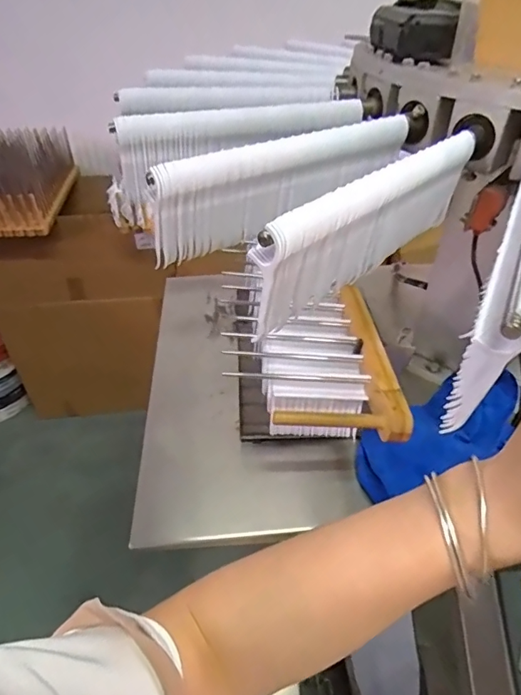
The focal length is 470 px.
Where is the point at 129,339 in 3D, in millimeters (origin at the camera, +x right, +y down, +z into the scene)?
(-472, -28, 1678)

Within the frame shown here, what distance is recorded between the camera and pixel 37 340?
5.482 ft

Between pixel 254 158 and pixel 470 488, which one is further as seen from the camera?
pixel 254 158

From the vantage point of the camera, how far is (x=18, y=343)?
1692 mm

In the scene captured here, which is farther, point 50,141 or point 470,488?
point 50,141

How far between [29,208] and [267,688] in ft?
4.22

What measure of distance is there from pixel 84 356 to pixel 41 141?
29.01 inches

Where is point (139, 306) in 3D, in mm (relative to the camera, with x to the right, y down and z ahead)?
(-408, -138, 1570)

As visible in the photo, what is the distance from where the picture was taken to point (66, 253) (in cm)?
136.7

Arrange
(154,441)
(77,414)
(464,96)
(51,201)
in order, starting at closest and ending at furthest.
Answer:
(464,96)
(154,441)
(51,201)
(77,414)

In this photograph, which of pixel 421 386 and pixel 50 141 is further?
pixel 50 141

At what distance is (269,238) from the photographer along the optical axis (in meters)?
0.21

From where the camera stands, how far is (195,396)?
0.58 meters

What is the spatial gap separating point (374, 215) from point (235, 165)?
0.318 ft

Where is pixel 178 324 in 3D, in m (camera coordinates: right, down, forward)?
(-0.121, -0.034, 0.692)

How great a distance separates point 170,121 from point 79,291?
1.25 meters

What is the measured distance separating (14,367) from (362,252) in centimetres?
178.7

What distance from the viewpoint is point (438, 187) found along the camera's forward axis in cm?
32.7

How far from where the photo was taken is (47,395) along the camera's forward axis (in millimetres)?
1856

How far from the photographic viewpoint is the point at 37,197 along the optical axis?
4.135 ft

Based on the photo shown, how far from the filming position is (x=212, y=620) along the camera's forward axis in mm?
263

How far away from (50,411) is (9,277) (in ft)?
2.21

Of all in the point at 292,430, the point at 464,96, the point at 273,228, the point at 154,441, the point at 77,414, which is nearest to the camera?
the point at 273,228
